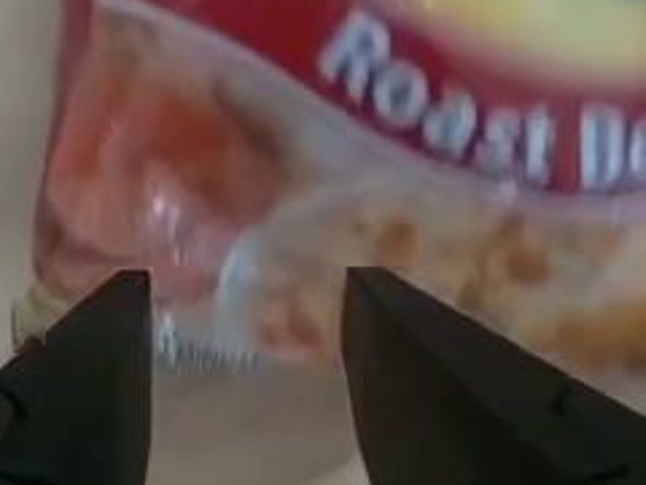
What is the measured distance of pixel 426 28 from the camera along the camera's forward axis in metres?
0.116

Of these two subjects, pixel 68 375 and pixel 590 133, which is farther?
pixel 590 133

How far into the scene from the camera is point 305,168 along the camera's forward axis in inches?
4.73

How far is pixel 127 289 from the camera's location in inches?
3.79

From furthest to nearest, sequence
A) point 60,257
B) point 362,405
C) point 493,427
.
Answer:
1. point 60,257
2. point 362,405
3. point 493,427

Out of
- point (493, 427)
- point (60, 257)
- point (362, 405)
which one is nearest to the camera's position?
point (493, 427)

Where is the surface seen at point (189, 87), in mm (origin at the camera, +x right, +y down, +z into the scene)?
(-18, -21, 115)

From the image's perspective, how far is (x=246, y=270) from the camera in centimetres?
12.5

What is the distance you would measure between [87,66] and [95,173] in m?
0.015

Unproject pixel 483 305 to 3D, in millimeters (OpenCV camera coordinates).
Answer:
(22, 9, 132)

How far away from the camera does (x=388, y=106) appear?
11.8 centimetres

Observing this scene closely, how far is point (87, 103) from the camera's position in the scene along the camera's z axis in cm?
11.7

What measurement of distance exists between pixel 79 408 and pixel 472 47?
0.074 metres

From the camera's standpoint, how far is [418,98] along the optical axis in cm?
11.8

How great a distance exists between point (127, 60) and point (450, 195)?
0.048 m

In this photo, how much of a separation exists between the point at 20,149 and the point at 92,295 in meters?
0.062

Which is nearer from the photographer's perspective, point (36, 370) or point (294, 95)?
point (36, 370)

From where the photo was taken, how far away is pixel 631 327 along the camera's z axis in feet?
0.457

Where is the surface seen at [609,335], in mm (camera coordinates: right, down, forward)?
(42, 13, 139)

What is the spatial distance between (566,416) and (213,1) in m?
0.067

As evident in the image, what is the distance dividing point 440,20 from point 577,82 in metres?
0.021

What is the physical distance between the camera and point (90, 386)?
7.2 centimetres

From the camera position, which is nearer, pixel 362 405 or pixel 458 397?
pixel 458 397
